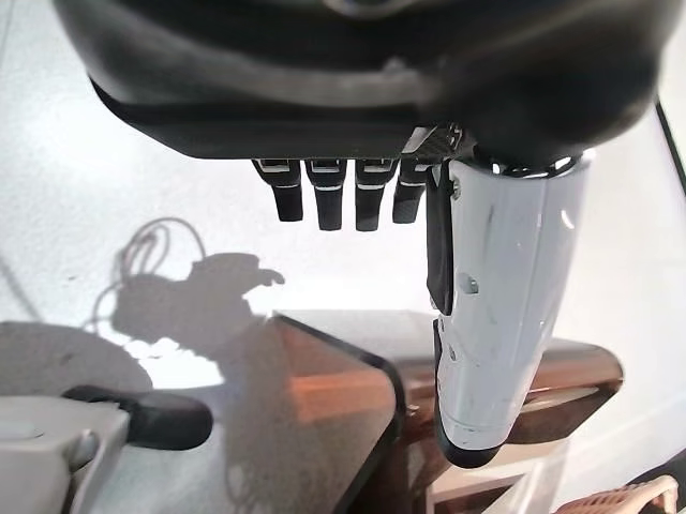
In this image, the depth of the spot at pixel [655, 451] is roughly 1.020 m.
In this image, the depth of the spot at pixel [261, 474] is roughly 0.519 m.
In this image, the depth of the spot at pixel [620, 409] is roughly 0.979 m.
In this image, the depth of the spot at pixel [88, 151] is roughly 0.503 m.
